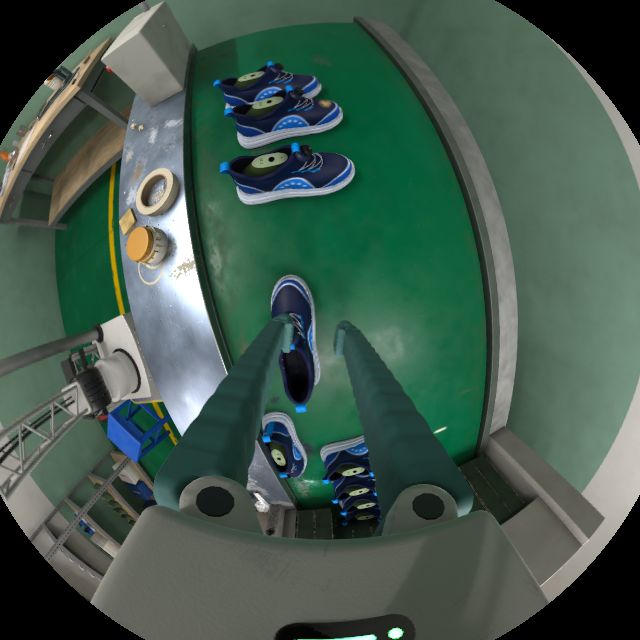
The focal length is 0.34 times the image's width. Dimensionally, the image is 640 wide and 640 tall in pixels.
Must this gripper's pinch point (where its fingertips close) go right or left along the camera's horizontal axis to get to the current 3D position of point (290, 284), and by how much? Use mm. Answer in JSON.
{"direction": "left", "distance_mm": 43}

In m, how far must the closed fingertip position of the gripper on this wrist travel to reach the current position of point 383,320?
0.20

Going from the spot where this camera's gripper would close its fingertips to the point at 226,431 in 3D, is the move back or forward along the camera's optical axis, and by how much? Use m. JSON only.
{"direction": "back", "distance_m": 0.236}

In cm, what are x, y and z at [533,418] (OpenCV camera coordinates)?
(136.0, 62.8, 82.0)

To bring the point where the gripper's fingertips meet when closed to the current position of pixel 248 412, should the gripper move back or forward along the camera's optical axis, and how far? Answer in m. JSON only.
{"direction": "back", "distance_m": 0.218}

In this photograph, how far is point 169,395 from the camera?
0.42m

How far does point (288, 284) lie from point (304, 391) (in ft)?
0.65

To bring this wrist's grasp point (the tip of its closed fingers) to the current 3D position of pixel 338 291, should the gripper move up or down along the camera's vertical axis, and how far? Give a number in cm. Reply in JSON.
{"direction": "up", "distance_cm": 7.7}

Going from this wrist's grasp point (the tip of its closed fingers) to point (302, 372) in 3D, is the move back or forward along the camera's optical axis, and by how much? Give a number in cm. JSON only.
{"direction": "forward", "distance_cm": 11.9}

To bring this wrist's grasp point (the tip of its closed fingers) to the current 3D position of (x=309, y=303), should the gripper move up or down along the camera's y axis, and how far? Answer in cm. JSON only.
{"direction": "up", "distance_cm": 5.1}

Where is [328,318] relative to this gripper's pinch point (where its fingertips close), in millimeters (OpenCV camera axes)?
(26, -24, 138)

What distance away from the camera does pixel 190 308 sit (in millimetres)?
391

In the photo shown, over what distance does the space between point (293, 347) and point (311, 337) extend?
7.3 cm

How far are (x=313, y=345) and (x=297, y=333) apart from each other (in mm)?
85

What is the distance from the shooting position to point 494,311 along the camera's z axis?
42.6cm

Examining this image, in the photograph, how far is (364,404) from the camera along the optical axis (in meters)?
0.13

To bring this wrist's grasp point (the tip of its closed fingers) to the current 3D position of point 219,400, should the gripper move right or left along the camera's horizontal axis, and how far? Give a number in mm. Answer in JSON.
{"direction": "left", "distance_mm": 36}

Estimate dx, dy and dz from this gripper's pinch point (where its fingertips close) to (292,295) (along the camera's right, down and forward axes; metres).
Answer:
(-0.039, -0.063, 0.071)

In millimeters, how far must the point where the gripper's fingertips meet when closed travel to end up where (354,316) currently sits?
162

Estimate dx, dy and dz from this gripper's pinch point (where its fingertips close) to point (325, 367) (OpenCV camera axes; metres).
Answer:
(0.020, 0.080, 0.156)
